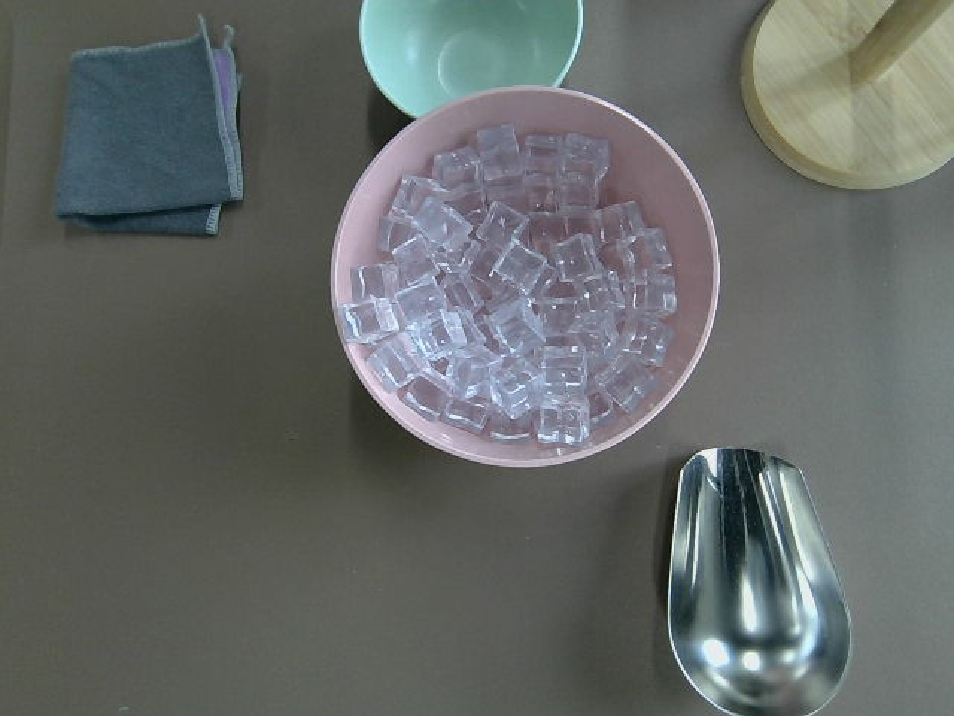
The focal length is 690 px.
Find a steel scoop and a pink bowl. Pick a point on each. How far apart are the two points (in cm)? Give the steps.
Steel scoop: at (760, 622), depth ≈ 38.9 cm
Pink bowl: at (647, 172), depth ≈ 37.3 cm
Difference across the image ≈ 25.9 cm
Depth difference = 38.9 − 37.3 = 1.6 cm
Distance = √(difference across the image² + depth difference²) = √(25.9² + 1.6²) = 25.9 cm
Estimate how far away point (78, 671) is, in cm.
44.9
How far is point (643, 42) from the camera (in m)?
0.46
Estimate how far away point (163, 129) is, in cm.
47.3
